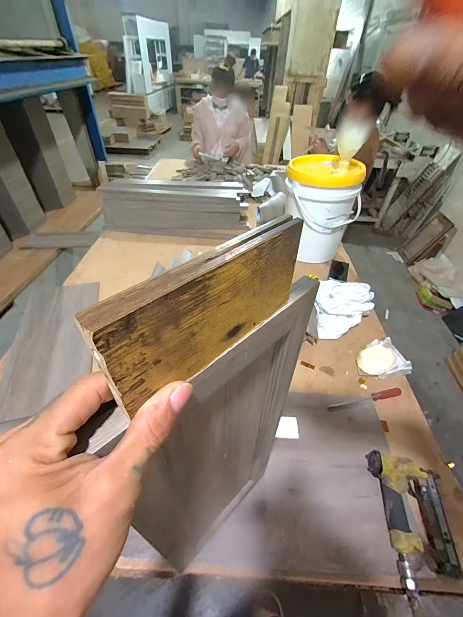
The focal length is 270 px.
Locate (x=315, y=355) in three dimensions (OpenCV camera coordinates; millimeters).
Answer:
(268, 150, 871)

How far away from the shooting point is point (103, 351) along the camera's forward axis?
116 millimetres

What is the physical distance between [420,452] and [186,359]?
2.501ft

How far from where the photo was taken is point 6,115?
181.4 cm

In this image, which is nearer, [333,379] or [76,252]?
[333,379]

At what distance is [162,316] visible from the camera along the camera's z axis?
0.13m

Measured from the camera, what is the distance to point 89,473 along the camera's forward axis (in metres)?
0.13

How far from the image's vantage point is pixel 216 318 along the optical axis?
0.17 meters

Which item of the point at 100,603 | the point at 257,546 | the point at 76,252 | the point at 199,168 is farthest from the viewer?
the point at 76,252

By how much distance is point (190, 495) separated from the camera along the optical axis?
32.1 centimetres

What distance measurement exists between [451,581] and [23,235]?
8.958 feet

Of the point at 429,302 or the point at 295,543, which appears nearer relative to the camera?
the point at 295,543

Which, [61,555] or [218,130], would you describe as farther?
[218,130]

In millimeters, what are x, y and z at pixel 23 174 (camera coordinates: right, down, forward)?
(-1538, -993, 2004)

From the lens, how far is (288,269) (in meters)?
0.21

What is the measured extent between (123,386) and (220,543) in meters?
0.58

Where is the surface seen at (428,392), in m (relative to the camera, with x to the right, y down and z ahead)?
(1.266, 0.539, 1.741)

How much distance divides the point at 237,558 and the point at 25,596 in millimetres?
554

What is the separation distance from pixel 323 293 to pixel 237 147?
64.79 inches

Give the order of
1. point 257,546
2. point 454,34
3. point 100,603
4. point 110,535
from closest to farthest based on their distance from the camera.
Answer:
point 454,34 → point 110,535 → point 257,546 → point 100,603

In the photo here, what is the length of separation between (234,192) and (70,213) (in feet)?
5.62

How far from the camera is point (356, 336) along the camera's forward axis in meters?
0.93

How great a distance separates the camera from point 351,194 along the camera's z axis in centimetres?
108.2
